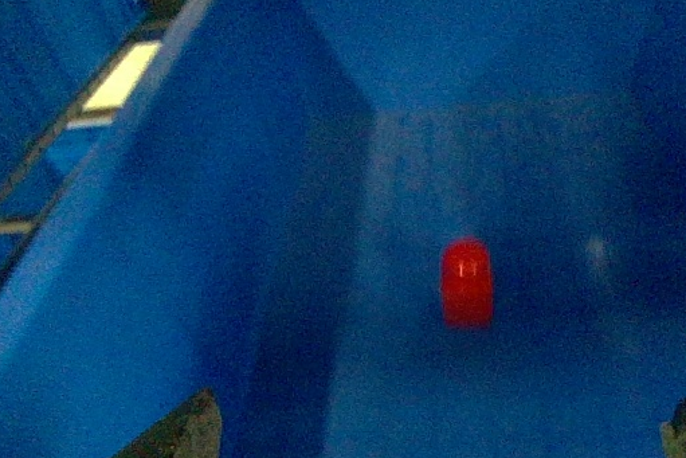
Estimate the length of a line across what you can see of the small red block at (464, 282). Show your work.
Physical size ≈ 3.1 cm
Edges: (441, 282), (493, 282)
Apparent size = 493 - 441 = 52 px
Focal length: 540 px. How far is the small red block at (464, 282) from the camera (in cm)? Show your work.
Distance = focal length × physical size / apparent size = 540 × 3.1 / 52 = 32.2 cm
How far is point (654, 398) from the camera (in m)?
0.310
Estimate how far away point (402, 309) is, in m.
0.376
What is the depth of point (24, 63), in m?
0.595
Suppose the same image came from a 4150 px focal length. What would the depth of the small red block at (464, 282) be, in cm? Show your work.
Distance = focal length × physical size / apparent size = 4150 × 3.1 / 52 = 247.4 cm
